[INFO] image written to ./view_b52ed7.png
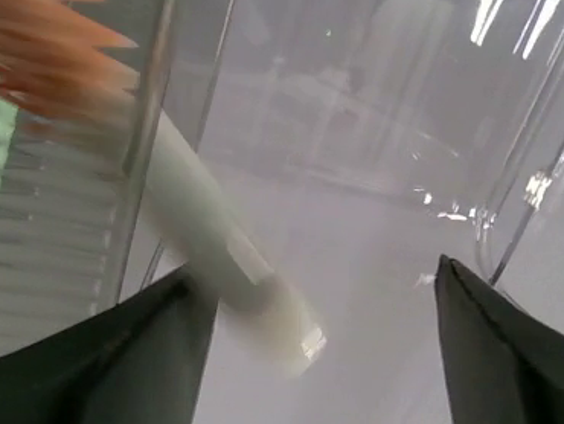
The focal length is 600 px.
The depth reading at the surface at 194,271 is 0.133 meters.
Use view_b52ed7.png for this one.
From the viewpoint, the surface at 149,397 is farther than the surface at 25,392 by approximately 0.039 meters.
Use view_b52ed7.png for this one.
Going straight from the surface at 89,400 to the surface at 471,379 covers 0.066 meters.
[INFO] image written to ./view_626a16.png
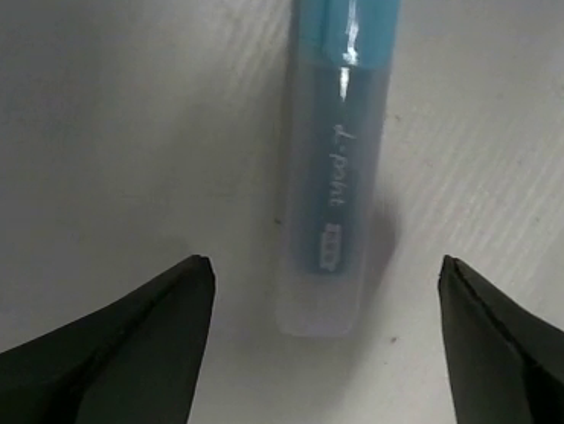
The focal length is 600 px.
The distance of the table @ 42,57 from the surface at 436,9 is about 0.097 meters.
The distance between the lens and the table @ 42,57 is 0.144 meters.
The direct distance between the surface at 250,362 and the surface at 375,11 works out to 0.103 meters.
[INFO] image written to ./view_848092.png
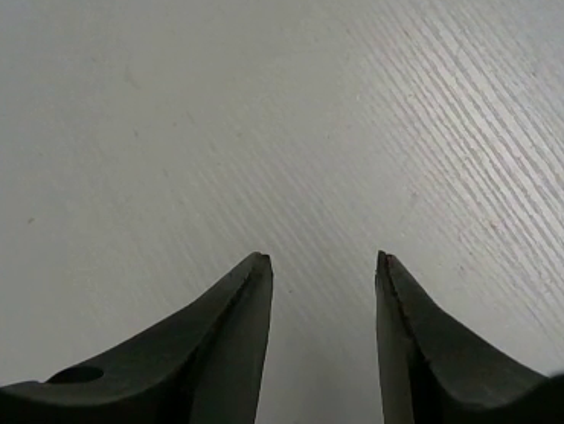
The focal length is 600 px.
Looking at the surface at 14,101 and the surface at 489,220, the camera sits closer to the surface at 489,220.
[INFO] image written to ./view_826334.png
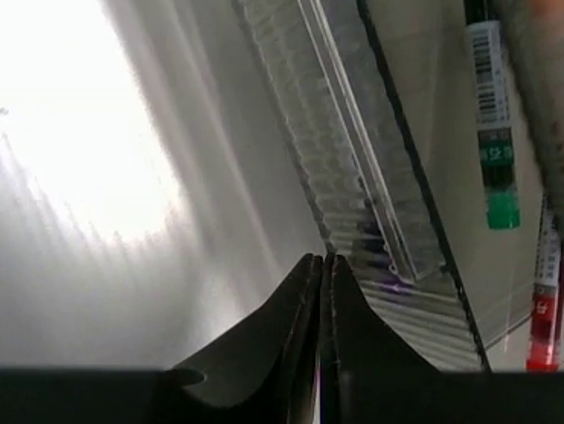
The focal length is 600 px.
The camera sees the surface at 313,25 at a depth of 0.162 meters.
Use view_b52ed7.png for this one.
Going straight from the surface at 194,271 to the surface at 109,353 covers 0.043 meters.
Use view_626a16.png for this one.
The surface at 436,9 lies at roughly 0.152 meters from the camera.
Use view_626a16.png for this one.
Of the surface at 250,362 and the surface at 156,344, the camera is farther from the surface at 250,362.
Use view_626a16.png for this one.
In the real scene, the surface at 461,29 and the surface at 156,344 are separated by 0.110 meters, point to point.
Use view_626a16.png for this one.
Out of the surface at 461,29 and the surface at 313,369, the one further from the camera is the surface at 313,369.
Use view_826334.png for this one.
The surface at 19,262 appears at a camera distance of 0.180 meters.
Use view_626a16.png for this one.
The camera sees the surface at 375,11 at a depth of 0.141 meters.
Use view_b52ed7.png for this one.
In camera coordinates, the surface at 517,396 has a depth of 0.079 meters.
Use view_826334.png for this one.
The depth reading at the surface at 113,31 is 0.189 meters.
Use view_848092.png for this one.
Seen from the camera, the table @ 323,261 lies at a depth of 0.249 meters.
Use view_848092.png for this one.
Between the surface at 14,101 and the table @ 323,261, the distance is 0.164 meters.
